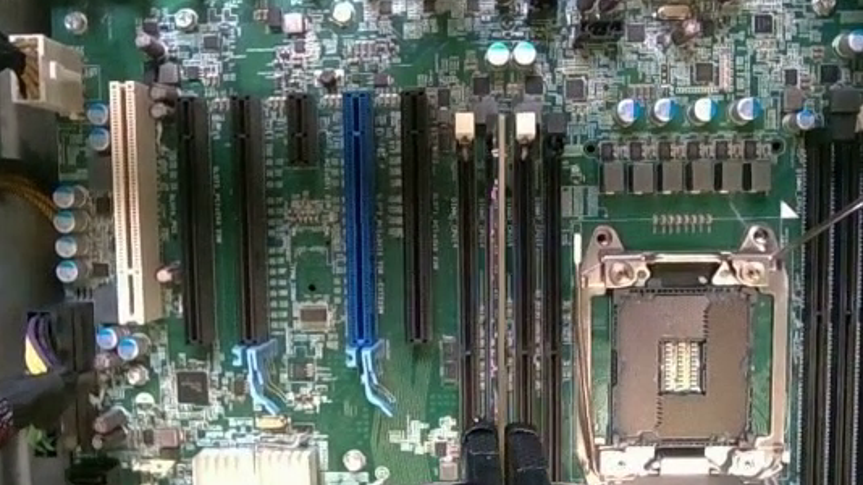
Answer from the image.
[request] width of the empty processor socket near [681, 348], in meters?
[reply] approx. 0.048 meters
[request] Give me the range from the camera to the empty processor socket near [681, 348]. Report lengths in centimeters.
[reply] approx. 23.1 centimeters
